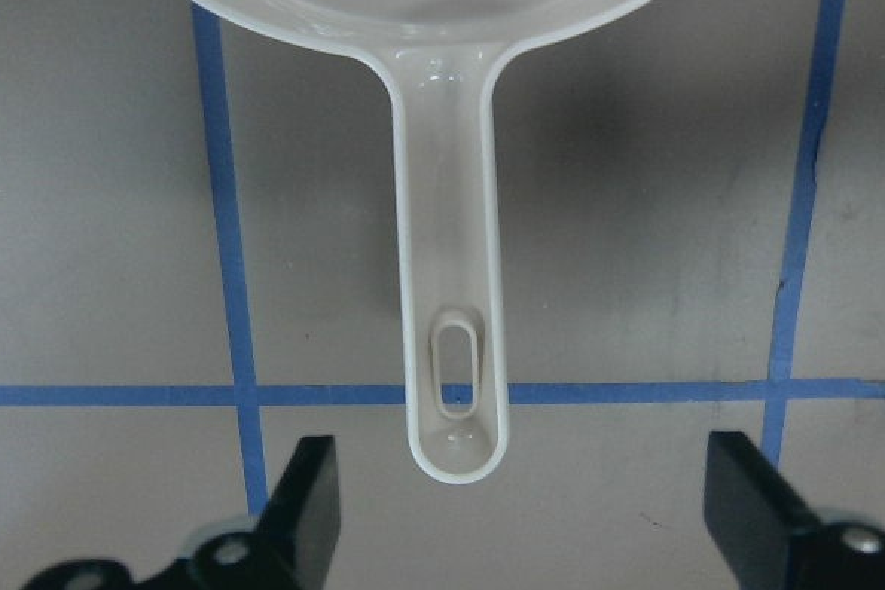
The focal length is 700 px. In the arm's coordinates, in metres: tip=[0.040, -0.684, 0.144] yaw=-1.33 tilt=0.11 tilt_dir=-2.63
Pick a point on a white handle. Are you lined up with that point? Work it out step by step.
White handle: pixel (441, 91)
Going straight down, the gripper lands at: (509, 361)
Error right in the picture ≈ -0.018 m
Error up in the picture ≈ 0.077 m
Picture right, in the arm's axes = (cos(yaw), sin(yaw)) = (cos(-1.33), sin(-1.33)) = (0.238, -0.971)
Picture up, in the arm's axes = (-sin(yaw), cos(yaw)) = (0.971, 0.238)
Move = error right × picture right + error up × picture up = -0.018 × (0.238, -0.971) + 0.077 × (0.971, 0.238) = (0.070, 0.036) m
Goal = tip + move = (0.040, -0.684) + (0.070, 0.036) = (0.110, -0.648) m
Length of the move = √(0.070² + 0.036²) = 0.079 m
Lined up (within 0.02 m)? 0.079 ≥ 0.02, so no
